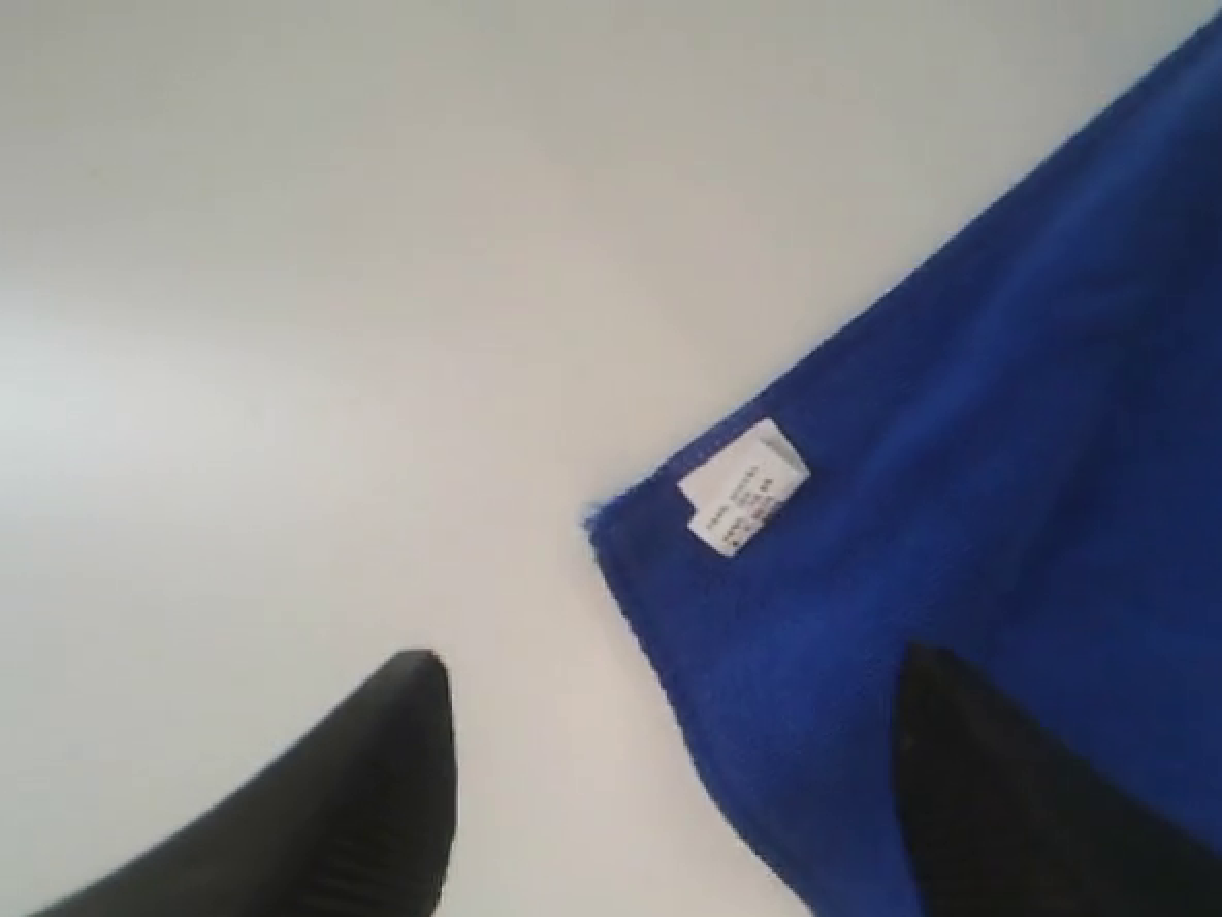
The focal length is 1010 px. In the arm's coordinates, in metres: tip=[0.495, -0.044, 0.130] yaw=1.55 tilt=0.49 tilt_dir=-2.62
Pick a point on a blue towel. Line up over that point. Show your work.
Blue towel: pixel (1057, 443)
Where the gripper would land: (812, 610)
Offset right in the picture ~ 0.057 m
Offset up in the picture ~ 0.041 m
Picture right, in the arm's axes = (cos(yaw), sin(yaw)) = (cos(1.55), sin(1.55)) = (0.021, 1.000)
Picture up, in the arm's axes = (-sin(yaw), cos(yaw)) = (-1.000, 0.021)
Move = offset right * picture right + offset up * picture up = 0.057 * (0.021, 1.000) + 0.041 * (-1.000, 0.021) = (-0.040, 0.058) m
Goal = tip + move = (0.495, -0.044) + (-0.040, 0.058) = (0.455, 0.014) m
Distance to move = sqrt((-0.040)**2 + 0.058**2) = 0.070 m
Already lined up (within 0.02 m)? 0.070 >= 0.02, so no
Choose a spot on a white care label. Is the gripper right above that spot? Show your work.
White care label: pixel (735, 494)
Where the gripper would land: (812, 610)
Offset right in the picture ~ -0.021 m
Offset up in the picture ~ 0.029 m
Picture right, in the arm's axes = (cos(yaw), sin(yaw)) = (cos(1.55), sin(1.55)) = (0.021, 1.000)
Picture up, in the arm's axes = (-sin(yaw), cos(yaw)) = (-1.000, 0.021)
Move = offset right * picture right + offset up * picture up = -0.021 * (0.021, 1.000) + 0.029 * (-1.000, 0.021) = (-0.029, -0.020) m
Goal = tip + move = (0.495, -0.044) + (-0.029, -0.020) = (0.466, -0.064) m
Distance to move = sqrt((-0.029)**2 + (-0.020)**2) = 0.035 m
Lined up (within 0.02 m)? 0.035 >= 0.02, so no
